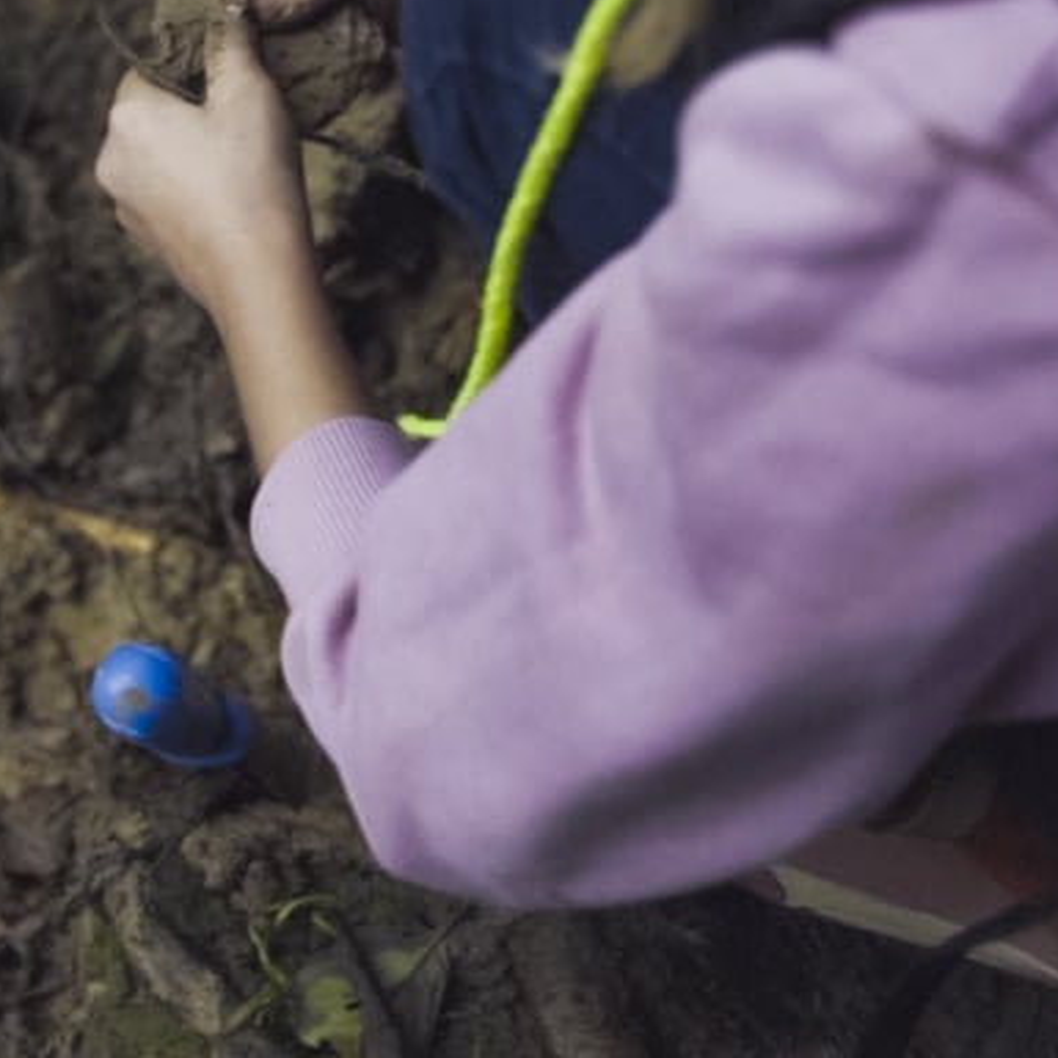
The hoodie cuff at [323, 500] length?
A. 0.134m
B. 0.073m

B. 0.073m

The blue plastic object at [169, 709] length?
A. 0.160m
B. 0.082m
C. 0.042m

B. 0.082m

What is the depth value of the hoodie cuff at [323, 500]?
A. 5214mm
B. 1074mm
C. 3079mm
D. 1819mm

B. 1074mm

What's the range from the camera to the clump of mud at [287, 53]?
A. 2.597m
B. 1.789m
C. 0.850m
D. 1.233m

D. 1.233m

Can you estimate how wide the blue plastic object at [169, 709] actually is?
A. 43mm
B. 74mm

A. 43mm

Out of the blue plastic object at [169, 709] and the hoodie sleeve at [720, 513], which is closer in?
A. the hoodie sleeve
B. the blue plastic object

A. the hoodie sleeve

